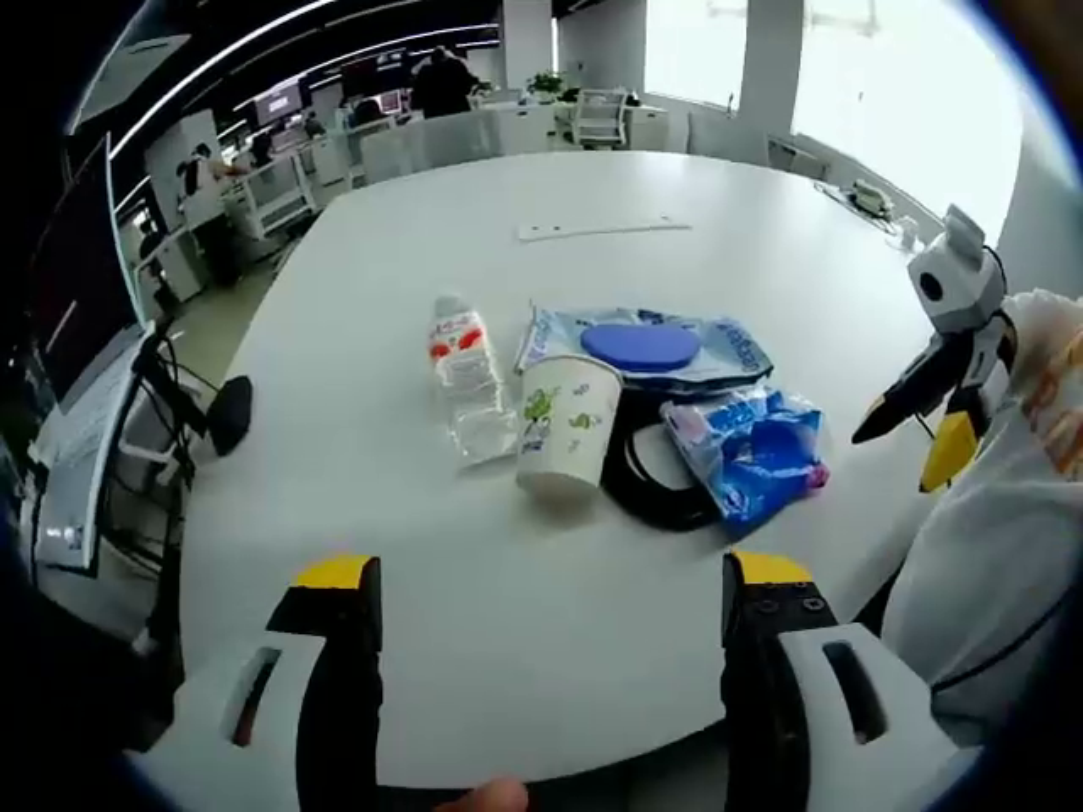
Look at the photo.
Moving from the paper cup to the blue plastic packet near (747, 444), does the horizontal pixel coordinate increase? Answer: yes
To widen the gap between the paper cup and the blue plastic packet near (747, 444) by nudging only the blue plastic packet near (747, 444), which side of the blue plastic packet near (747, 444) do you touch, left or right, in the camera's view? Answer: left
